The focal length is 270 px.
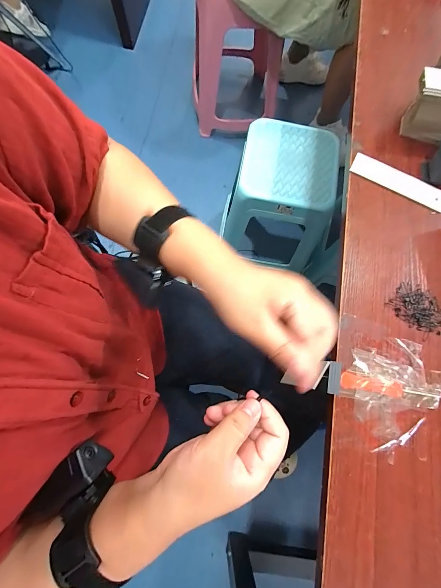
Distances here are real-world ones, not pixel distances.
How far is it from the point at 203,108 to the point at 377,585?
1.493 m

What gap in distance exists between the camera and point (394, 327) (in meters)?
0.294

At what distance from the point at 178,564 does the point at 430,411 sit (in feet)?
7.655

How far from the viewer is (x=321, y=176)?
2.235 ft

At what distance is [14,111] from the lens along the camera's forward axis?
0.186 meters

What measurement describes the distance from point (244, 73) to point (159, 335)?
1.540 m

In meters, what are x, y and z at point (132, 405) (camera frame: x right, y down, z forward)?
(-0.111, 0.143, 0.350)

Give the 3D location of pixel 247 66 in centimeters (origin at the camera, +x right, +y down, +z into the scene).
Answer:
(13.9, -111.6, 137.0)

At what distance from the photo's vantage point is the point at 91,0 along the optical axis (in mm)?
1584

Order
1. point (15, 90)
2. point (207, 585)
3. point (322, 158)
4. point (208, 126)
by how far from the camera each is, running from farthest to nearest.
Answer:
1. point (207, 585)
2. point (208, 126)
3. point (322, 158)
4. point (15, 90)

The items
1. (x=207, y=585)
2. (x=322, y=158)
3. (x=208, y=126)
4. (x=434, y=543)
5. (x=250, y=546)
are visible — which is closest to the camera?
(x=434, y=543)

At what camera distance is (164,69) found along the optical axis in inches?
56.25

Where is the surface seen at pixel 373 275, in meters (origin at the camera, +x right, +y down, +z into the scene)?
(0.179, -0.021, 0.311)

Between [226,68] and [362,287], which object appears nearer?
[362,287]

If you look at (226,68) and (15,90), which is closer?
(15,90)

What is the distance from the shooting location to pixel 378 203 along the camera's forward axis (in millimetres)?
343

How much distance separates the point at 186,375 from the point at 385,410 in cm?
31.5

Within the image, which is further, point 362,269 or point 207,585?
point 207,585

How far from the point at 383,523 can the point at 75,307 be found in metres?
0.335

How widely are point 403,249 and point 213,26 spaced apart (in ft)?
3.556

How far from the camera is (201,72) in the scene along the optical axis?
3.728 feet

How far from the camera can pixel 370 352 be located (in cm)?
28.6

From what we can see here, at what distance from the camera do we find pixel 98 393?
0.897 ft
